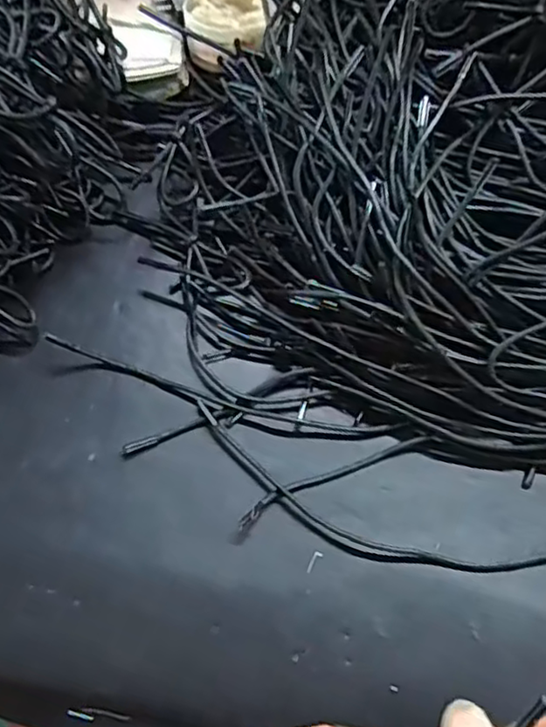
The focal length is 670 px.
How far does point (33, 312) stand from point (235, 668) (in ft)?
0.601

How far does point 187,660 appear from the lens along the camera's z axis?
0.256 m

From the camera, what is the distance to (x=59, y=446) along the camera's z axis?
0.956 ft

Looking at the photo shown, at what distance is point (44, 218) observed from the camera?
32.7 cm

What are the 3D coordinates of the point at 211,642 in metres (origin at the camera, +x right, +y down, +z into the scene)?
(-0.025, 0.112, 0.259)

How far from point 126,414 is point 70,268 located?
83mm

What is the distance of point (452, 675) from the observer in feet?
0.851

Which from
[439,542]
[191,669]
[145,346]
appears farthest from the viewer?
[145,346]

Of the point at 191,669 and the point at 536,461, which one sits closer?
the point at 191,669

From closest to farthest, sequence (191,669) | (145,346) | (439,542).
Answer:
(191,669) → (439,542) → (145,346)

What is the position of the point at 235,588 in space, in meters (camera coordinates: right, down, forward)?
(-0.016, 0.093, 0.269)

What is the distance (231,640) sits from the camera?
260 mm

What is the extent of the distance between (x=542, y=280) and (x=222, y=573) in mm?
185

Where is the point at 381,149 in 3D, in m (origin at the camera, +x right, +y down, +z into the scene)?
(0.049, -0.096, 0.311)

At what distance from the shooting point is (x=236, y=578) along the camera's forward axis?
27.1cm

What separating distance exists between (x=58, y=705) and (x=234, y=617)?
79mm

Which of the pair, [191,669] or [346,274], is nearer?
[191,669]

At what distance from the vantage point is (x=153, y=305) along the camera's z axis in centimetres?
32.7

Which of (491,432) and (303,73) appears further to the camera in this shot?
(303,73)

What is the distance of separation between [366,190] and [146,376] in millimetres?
129

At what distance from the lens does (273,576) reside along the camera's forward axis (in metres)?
0.272

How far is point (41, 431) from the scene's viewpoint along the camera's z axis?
11.60 inches

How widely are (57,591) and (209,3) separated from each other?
0.995 feet
